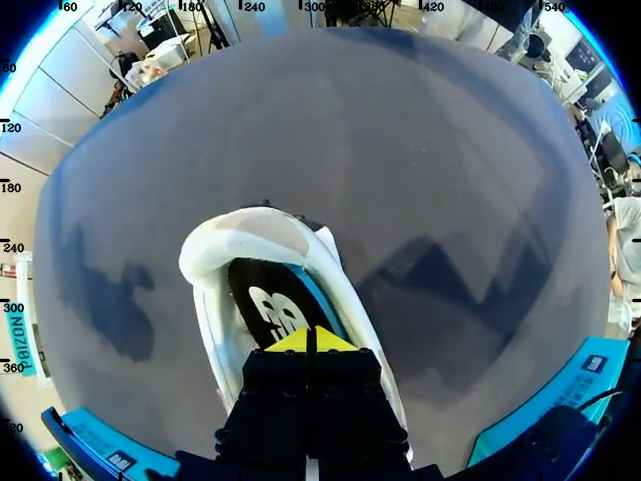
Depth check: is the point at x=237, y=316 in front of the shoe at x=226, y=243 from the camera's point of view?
no
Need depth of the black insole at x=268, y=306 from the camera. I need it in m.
It's 0.115 metres away.
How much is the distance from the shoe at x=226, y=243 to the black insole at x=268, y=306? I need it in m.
Around 0.055 metres, point to point.
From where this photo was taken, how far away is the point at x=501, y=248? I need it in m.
0.184 metres, roughly.
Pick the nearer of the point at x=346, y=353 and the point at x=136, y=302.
Should be the point at x=346, y=353.
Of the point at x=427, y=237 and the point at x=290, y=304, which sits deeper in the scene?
The point at x=427, y=237 lies farther out.
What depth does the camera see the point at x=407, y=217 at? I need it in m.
Approximately 0.192 metres.
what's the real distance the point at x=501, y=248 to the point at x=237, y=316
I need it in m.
Around 0.261 metres, point to point.
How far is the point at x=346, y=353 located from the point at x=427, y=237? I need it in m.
Estimated: 0.146 metres.
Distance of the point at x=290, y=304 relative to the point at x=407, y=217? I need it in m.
It comes to 0.137 metres.
